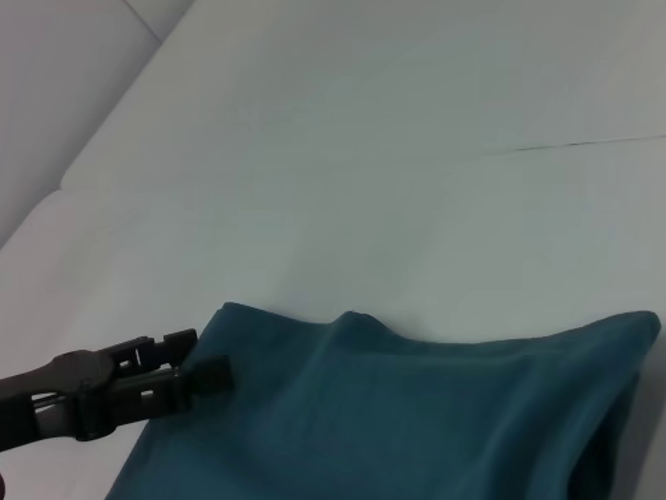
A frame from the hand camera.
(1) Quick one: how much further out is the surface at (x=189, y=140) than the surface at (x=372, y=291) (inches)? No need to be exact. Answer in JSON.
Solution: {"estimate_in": 11}
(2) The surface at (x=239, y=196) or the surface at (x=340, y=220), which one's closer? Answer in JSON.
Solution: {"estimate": "surface at (x=340, y=220)"}
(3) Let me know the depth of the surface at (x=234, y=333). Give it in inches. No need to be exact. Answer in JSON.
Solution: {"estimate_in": 19}
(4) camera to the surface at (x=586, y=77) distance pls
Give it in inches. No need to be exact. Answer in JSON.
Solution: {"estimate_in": 18}
